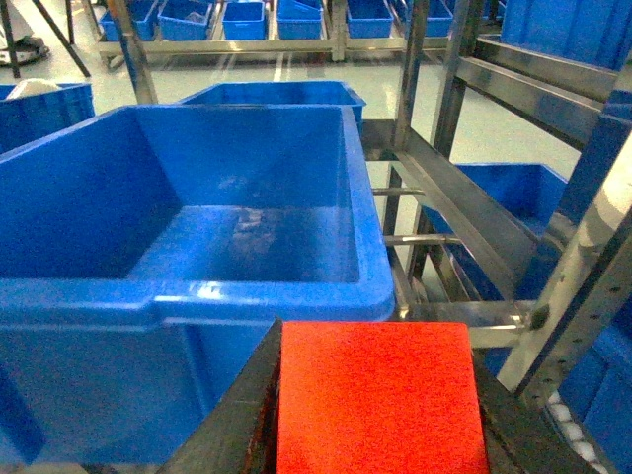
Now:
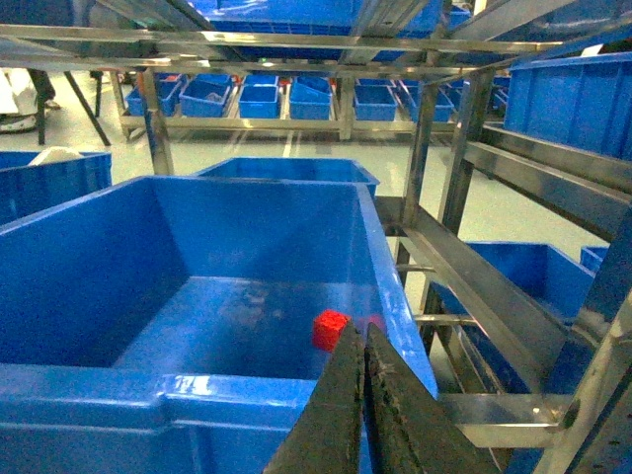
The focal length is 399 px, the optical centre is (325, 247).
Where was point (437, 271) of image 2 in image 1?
[427, 193]
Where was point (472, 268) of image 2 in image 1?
[459, 189]
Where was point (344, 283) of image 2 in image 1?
[333, 207]
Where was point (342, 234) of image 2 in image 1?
[329, 158]
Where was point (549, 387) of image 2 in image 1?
[519, 294]
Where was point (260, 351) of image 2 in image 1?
[252, 272]
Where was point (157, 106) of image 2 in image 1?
[132, 29]
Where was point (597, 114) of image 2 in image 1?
[597, 19]
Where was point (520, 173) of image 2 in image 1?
[511, 89]
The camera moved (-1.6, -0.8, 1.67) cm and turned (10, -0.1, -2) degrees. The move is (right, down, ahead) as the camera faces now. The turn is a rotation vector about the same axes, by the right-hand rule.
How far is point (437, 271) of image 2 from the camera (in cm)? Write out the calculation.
Match in image 1: (427, 193)
Lens distortion: small
Without the rotation = (427, 193) rotated by (-10, 0.1, 2) degrees = (428, 267)
Shift in x = 428 − 437 = -9 px, too small to triangulate
Depth by eye ≈ 79.5 cm
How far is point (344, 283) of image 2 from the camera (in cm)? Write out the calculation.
Match in image 1: (333, 207)
Lens distortion: small
Without the rotation = (333, 207) rotated by (-10, 0.1, 2) degrees = (334, 277)
Shift in x = 334 − 344 = -10 px
Pixels from centre = 334 − 325 = 9 px
Depth = (focal length × move right − pixels from centre × move ahead) / shift = (399 × (-1.6) − 9 × 1.67) / (-10) = (-638.4 − 15.03) / (-10) = -653.43 / (-10) = 65.3 cm
